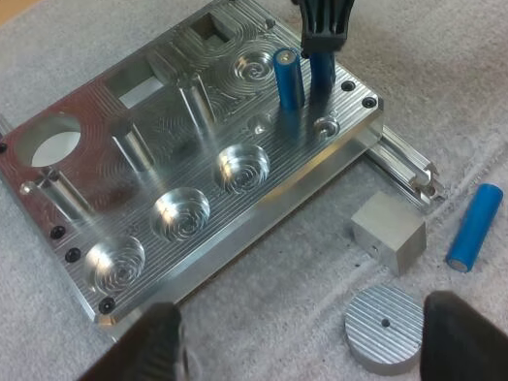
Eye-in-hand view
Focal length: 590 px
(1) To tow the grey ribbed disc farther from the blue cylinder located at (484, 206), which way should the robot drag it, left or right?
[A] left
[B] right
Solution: A
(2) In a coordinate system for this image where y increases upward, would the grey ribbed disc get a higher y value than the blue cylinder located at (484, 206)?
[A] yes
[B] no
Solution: B
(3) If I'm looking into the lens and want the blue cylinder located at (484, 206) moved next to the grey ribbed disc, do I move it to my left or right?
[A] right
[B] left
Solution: A
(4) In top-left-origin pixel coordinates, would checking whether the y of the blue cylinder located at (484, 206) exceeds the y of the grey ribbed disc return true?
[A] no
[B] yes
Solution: A
